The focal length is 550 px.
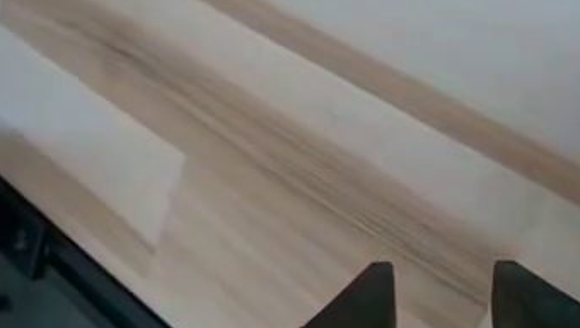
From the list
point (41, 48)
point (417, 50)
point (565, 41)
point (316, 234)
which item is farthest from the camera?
point (41, 48)

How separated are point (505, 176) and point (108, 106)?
0.137m

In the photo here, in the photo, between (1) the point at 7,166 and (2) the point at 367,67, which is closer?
(2) the point at 367,67

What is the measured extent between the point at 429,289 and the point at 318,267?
3.3cm

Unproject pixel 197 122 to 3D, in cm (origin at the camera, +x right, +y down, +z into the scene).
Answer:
(-2.7, -1.2, 17.7)

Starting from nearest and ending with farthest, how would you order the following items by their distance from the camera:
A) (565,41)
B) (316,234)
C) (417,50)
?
1. (565,41)
2. (417,50)
3. (316,234)

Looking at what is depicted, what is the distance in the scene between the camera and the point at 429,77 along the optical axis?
0.430 ft

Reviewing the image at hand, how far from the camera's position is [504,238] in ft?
0.399

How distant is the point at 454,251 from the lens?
5.09 inches

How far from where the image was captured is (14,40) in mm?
231

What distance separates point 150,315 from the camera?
195mm

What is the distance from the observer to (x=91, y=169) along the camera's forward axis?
209 millimetres

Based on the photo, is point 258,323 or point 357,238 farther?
point 258,323

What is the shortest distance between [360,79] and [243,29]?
0.041 m

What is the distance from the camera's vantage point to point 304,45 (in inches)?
5.98

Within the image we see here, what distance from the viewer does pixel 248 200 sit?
0.167 m

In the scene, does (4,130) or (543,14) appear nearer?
(543,14)

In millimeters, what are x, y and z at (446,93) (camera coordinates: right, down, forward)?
(37, -17, 128)

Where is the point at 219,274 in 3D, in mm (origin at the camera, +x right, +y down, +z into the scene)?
(-21, 34, 176)

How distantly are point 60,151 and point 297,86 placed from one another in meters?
0.108

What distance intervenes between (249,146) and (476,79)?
0.069 m

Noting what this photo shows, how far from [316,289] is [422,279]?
0.033 metres

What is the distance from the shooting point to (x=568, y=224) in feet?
0.370
